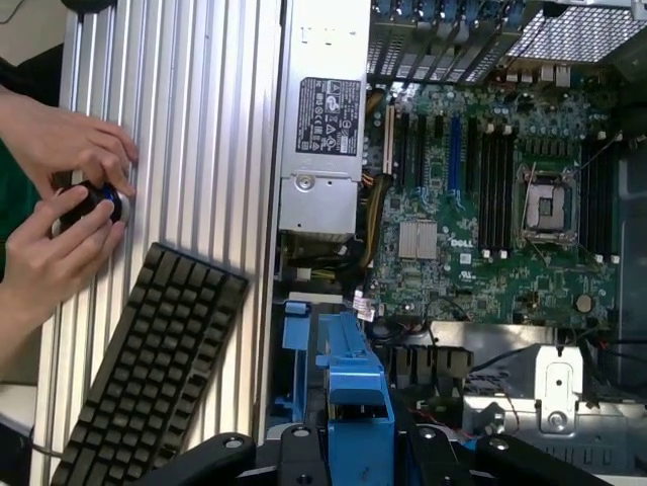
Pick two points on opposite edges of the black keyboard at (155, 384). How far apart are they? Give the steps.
True span ~ 11.9 cm
Edge pixels: (102, 362), (197, 402)
Span in the image = sqrt((197 - 102)**2 + (402 - 362)**2) = 103 px
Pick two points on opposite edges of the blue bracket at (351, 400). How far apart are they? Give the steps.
True span ~ 1.8 cm
Edge pixels: (328, 403), (389, 396)
Span in the image = sqrt((389 - 328)**2 + (403 - 396)**2) = 61 px
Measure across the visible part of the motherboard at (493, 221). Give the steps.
True span ~ 29.0 cm
Edge pixels: (493, 85), (493, 323)
Span in the image = 323 - 85 = 238 px
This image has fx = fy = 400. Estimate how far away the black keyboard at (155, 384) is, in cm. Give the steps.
Distance = focal length * true span / span in the image = 400 * 11.9 / 103 = 46.2 cm
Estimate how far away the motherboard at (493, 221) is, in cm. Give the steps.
Distance = focal length * true span / span in the image = 400 * 29.0 / 238 = 48.7 cm
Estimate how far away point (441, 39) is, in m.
0.40
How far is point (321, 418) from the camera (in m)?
0.12
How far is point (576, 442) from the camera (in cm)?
37.8
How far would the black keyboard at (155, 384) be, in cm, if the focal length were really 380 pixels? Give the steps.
Distance = focal length * true span / span in the image = 380 * 11.9 / 103 = 43.9 cm
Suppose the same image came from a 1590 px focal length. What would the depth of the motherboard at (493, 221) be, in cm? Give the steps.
Distance = focal length * true span / span in the image = 1590 * 29.0 / 238 = 193.7 cm
